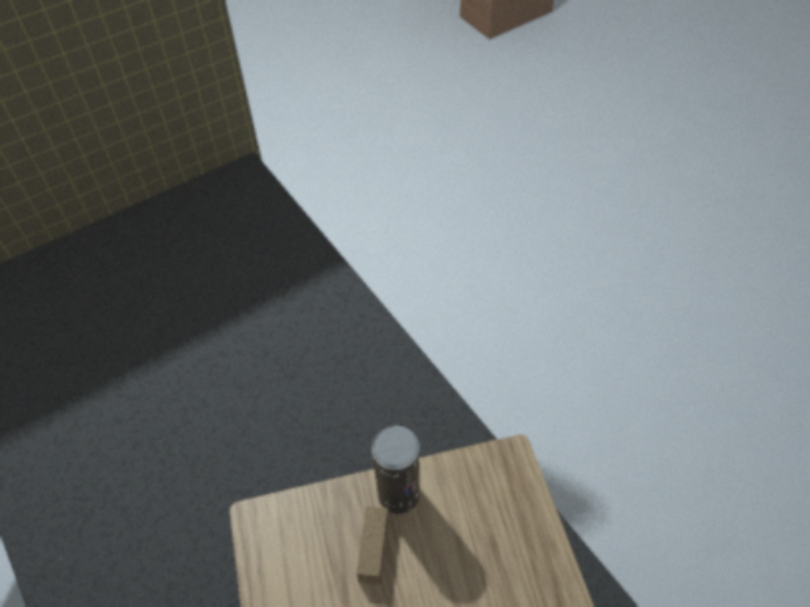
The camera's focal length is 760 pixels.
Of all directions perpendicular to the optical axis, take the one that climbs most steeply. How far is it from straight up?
roughly 53 deg
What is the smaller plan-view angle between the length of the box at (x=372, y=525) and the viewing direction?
roughly 8 deg
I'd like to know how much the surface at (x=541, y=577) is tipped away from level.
roughly 0 deg
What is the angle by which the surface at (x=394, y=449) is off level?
roughly 0 deg
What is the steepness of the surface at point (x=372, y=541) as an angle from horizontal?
roughly 0 deg
